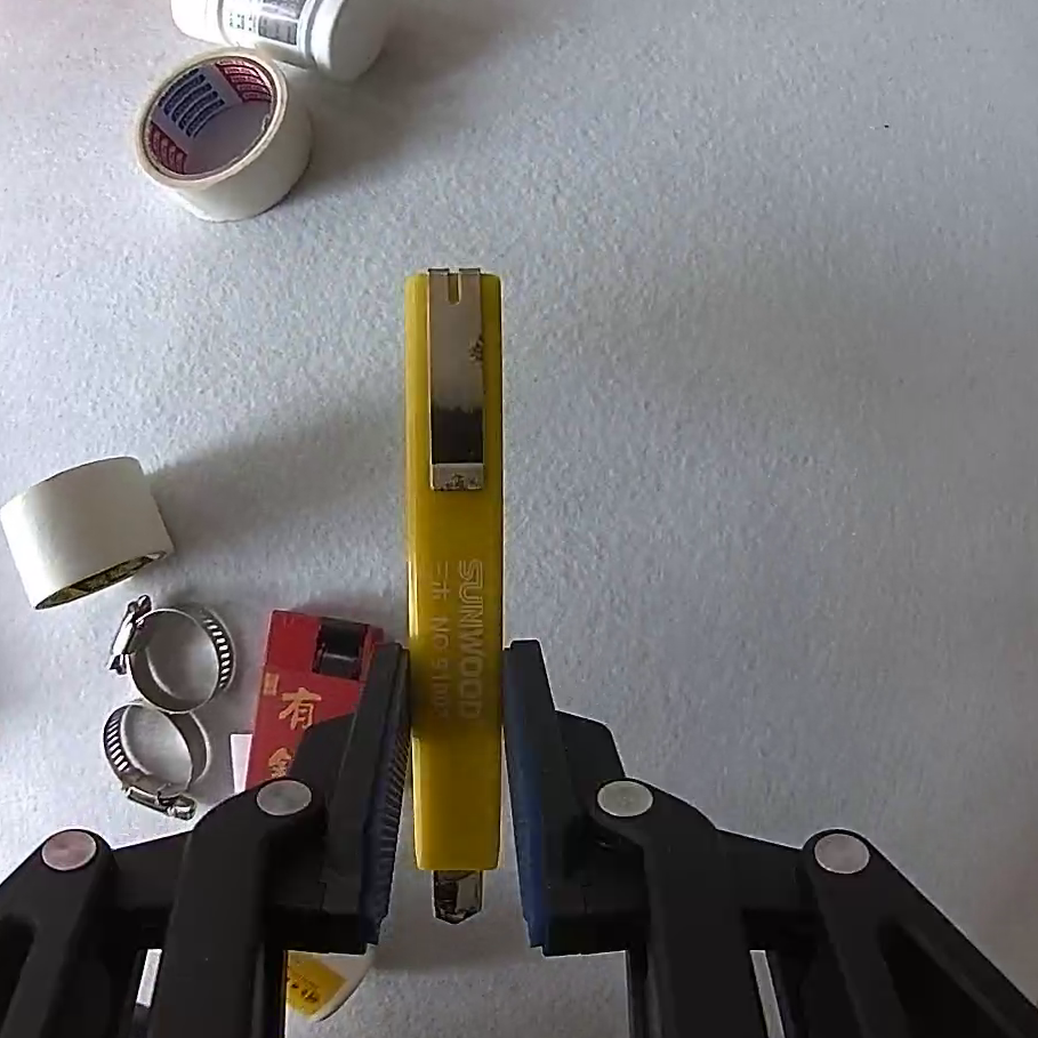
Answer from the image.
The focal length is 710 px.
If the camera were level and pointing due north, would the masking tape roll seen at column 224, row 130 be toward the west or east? West.
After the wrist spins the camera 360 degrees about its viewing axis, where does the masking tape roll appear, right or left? Left.
